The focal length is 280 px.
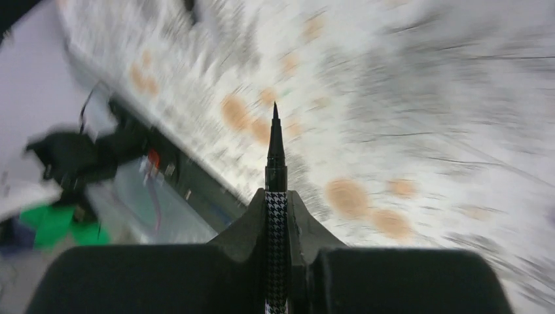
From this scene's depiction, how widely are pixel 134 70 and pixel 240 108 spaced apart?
0.748ft

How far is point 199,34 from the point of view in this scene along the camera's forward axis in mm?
287

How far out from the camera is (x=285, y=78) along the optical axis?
239mm

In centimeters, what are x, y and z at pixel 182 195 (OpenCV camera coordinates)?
(-16.7, 6.1, 48.6)

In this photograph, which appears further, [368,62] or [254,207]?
[368,62]

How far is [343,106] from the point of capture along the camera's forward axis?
214 millimetres

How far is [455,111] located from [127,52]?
425 mm

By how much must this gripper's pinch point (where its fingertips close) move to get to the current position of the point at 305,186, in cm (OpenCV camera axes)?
(2.6, 0.8, 13.1)

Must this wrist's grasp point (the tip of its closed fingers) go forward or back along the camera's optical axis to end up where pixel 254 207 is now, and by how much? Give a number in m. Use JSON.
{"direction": "back", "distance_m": 0.036}

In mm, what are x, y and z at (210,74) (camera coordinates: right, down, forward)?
(-75, -92, 304)

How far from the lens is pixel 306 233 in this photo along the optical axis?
86mm

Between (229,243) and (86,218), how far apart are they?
3.200 feet

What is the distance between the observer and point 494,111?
15.4 cm

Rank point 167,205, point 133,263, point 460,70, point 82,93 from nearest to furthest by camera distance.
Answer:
point 133,263
point 460,70
point 167,205
point 82,93

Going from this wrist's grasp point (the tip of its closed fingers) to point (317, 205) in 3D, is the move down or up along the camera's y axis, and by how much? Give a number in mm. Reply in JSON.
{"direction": "down", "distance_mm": 27}

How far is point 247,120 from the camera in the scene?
29.5 cm

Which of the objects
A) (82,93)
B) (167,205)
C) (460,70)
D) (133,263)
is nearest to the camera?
(133,263)

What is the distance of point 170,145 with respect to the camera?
1.427 feet

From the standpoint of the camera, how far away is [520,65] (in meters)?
0.139

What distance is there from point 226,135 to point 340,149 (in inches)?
5.95

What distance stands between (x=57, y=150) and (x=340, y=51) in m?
0.388

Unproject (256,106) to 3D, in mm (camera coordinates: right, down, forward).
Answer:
(-23, -53, 277)

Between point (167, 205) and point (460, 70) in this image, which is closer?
point (460, 70)

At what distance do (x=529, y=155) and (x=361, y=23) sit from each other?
0.401ft

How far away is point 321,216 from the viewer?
282 mm

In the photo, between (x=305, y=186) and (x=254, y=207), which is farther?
(x=305, y=186)

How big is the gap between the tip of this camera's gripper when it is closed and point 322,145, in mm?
106
